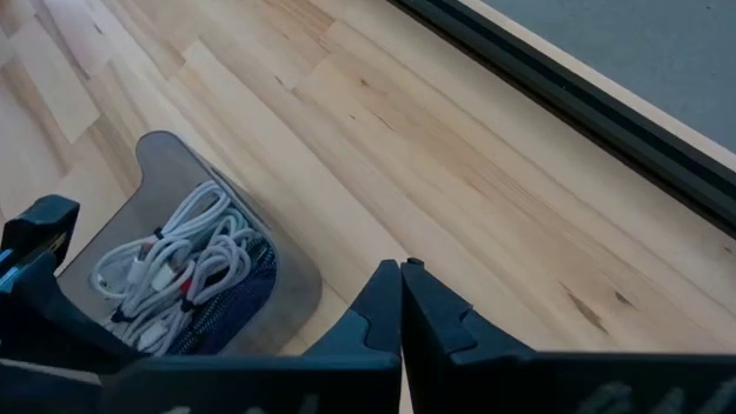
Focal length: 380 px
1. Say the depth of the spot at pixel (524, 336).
229 mm
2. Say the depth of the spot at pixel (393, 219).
269 mm
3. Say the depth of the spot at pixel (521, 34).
270 mm
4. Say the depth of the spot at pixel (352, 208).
279 mm
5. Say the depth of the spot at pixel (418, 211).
266 mm
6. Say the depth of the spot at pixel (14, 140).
394 mm
